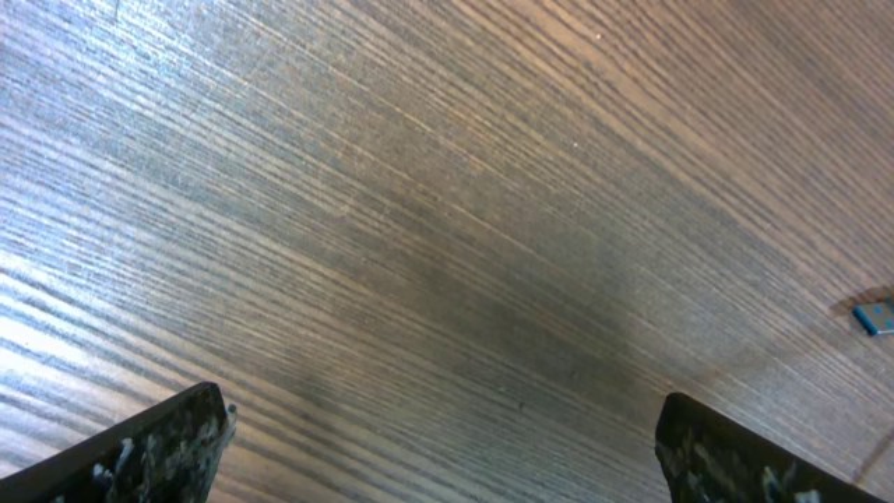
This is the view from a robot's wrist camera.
Is the blue-tipped USB plug seen at (873, 315) sitting left or right of the fingertips?
A. left
B. right
B

tcp to the blue-tipped USB plug seen at (873, 315) along the approach axis, how far
A. 6.8 inches
B. 2.0 inches
C. 3.0 inches
D. 4.5 inches
C

